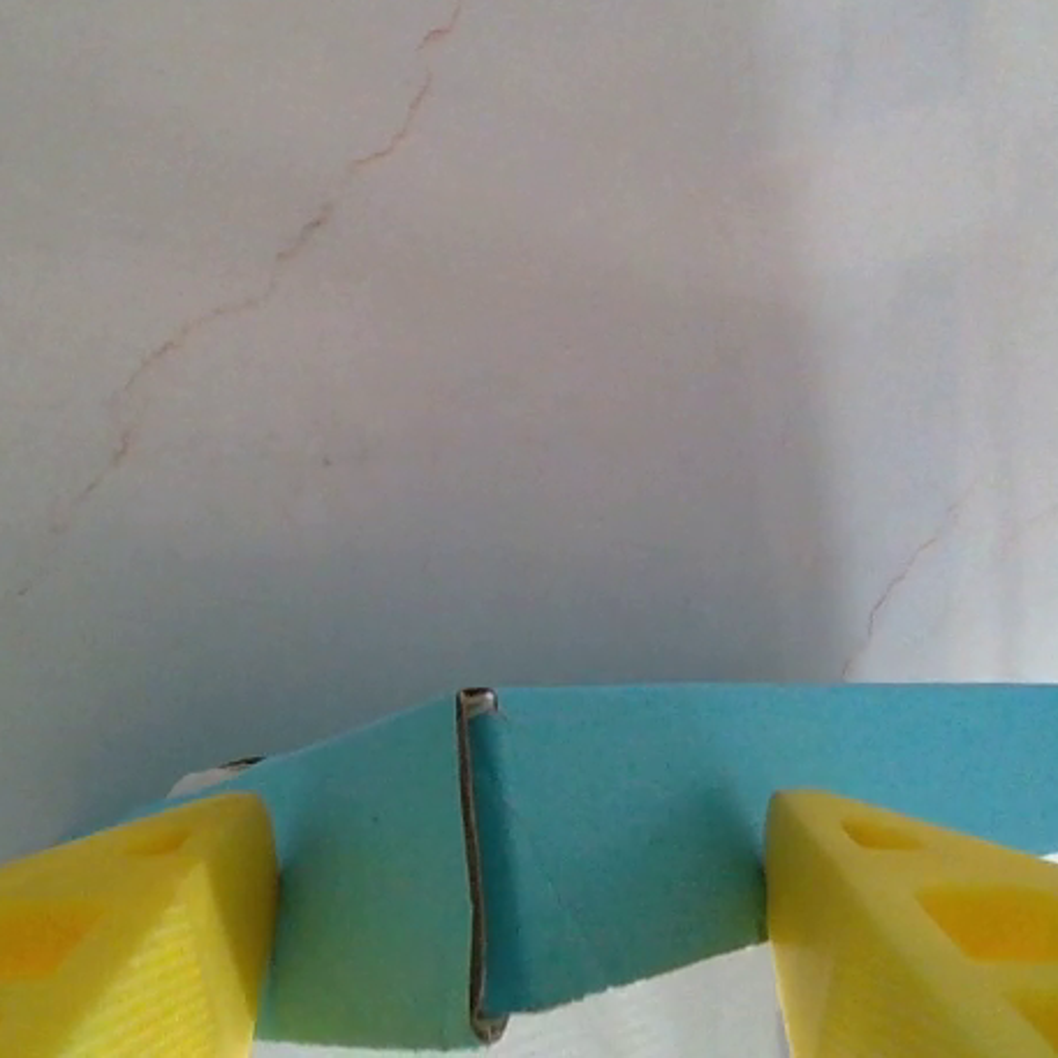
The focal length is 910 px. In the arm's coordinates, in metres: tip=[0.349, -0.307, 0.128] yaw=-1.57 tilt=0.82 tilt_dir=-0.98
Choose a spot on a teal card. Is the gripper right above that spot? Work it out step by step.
Teal card: at (637, 804)
Spot straight below the gripper: (514, 839)
Offset right in the image ≈ 0.008 m
Offset up in the image ≈ 0.005 m
Image right, in the arm's axes = (cos(yaw), sin(yaw)) = (cos(-1.57), sin(-1.57)) = (0.001, -1.000)
Image up, in the arm's axes = (-sin(yaw), cos(yaw)) = (1.000, 0.001)
Move = offset right × image right + offset up × image up = 0.008 × (0.001, -1.000) + 0.005 × (1.000, 0.001) = (0.005, -0.008) m
New position = tip + move = (0.349, -0.307) + (0.005, -0.008) = (0.354, -0.315) m
Distance to move = √(0.005² + (-0.008)²) = 0.009 m
Lined up (within 0.02 m)? 0.009 < 0.02, so yes
